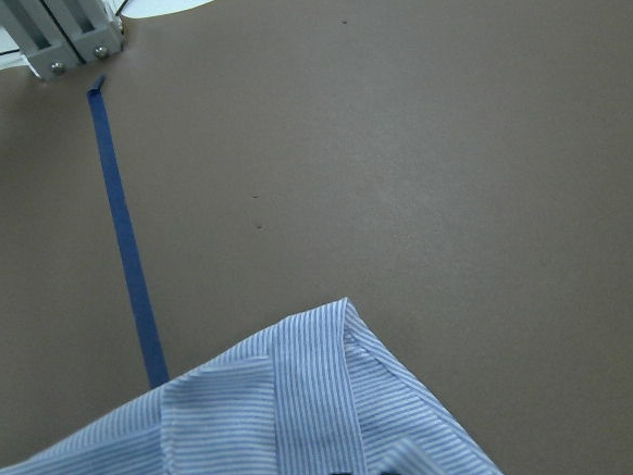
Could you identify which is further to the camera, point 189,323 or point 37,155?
point 37,155

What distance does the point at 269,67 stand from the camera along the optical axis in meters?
0.347

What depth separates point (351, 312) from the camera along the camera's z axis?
24.7cm

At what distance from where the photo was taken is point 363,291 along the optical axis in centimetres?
25.8

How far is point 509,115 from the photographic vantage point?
0.299m

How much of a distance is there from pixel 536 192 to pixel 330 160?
11.7 centimetres

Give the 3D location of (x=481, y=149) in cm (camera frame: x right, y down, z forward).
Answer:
(9.5, -5.1, 28.9)

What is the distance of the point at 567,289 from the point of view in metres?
0.242

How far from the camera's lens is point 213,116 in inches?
13.03

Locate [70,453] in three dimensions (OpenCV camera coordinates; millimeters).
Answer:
(-110, 97, 226)

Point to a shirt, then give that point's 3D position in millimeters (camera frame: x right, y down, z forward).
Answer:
[299, 409], at (-7, 75, 221)

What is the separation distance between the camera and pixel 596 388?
0.219 metres

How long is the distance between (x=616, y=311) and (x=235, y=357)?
17.9 cm

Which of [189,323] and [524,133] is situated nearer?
[189,323]

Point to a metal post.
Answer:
(49, 27)

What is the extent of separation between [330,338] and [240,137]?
149mm

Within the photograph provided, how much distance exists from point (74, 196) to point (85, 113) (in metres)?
0.070

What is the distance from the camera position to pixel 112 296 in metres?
0.276
